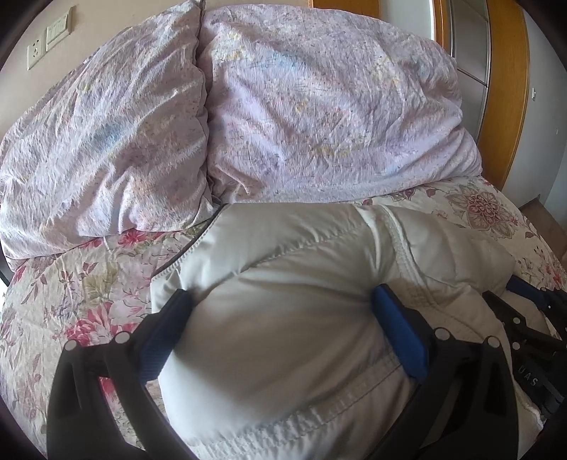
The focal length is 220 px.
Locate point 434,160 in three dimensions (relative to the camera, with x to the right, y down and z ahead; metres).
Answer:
(0.259, -0.119, 0.289)

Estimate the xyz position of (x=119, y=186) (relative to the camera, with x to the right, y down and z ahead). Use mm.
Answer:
(-208, -57, 218)

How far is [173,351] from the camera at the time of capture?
8.4 cm

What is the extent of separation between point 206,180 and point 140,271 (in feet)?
0.470

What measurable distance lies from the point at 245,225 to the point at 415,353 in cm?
10.5

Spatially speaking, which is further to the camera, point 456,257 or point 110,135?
point 110,135

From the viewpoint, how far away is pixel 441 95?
285 millimetres

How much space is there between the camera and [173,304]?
0.090 m

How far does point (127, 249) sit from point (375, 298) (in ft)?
0.965

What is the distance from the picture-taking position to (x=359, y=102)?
0.789 feet

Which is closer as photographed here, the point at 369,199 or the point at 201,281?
the point at 201,281

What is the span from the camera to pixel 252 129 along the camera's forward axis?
0.256 metres

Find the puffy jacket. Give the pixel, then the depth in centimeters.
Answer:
(284, 318), 9.1 centimeters

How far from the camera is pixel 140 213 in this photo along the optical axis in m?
0.238

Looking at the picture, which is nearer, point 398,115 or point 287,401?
point 287,401

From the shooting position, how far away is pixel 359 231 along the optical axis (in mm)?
121

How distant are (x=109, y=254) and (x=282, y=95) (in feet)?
1.047

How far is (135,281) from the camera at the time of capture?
0.203 metres
